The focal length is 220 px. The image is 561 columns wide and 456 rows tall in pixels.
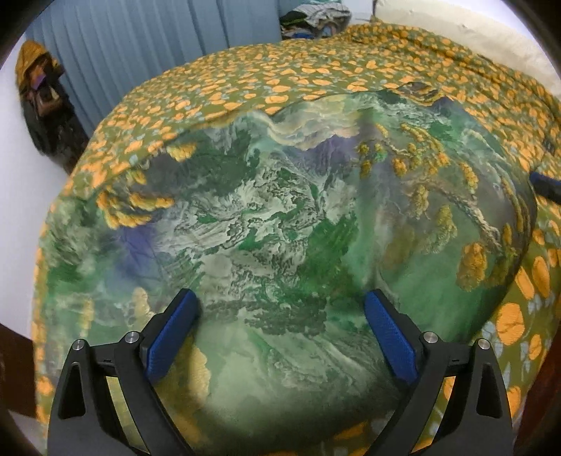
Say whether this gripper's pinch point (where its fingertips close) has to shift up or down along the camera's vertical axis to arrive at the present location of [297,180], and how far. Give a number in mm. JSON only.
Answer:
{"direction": "up", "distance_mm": 72}

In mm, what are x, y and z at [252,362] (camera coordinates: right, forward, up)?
(-12, 91, -63)

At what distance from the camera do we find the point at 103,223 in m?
0.16

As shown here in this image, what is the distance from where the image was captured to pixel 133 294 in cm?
12.2

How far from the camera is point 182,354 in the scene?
0.10 metres

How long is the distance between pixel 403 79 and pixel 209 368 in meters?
0.79

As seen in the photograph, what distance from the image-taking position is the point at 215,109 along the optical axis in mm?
386

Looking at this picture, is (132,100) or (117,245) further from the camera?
(132,100)

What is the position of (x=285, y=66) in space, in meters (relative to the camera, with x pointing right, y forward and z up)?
(0.025, 0.569, 0.555)

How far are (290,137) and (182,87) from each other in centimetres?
74.3

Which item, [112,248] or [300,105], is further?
[300,105]

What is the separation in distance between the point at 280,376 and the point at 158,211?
0.490 feet

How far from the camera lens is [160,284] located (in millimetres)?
128

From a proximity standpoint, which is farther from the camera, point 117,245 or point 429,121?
point 429,121

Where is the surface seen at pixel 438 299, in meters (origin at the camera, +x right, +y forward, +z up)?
(0.091, 0.095, -0.038)

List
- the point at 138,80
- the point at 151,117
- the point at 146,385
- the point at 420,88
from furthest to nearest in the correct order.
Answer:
1. the point at 138,80
2. the point at 151,117
3. the point at 420,88
4. the point at 146,385

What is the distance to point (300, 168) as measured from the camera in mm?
155

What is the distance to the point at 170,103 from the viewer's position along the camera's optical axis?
0.51m

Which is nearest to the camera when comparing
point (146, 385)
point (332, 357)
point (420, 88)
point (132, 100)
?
point (146, 385)

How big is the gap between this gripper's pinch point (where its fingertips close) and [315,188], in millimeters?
73

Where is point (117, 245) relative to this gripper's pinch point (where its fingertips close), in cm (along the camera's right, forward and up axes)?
(-13.4, 1.4, 2.4)

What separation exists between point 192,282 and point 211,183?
0.08 m

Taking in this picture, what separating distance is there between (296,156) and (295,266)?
0.08 metres

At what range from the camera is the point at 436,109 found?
0.19m

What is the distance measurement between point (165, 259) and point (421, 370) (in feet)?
0.52

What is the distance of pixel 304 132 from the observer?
0.17 metres

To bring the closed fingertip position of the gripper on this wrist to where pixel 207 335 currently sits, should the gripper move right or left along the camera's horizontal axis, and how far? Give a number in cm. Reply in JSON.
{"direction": "left", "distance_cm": 3.8}
